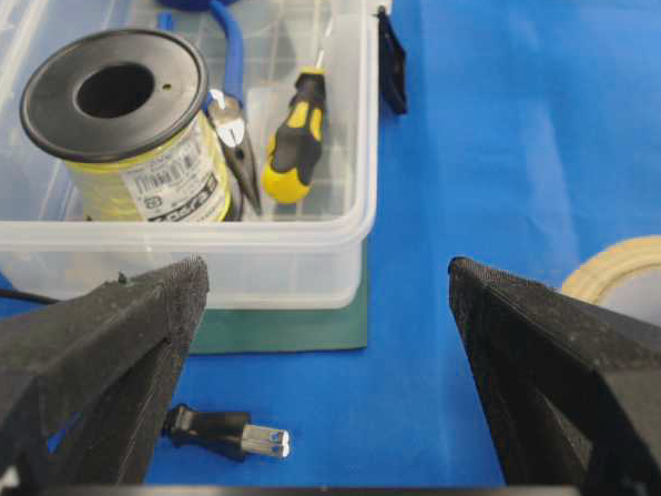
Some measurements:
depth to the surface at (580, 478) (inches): 4.7
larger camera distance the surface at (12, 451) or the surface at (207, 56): surface at (207, 56)
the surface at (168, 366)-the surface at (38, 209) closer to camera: surface at (168, 366)
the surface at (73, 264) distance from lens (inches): 12.3
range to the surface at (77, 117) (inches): 12.0
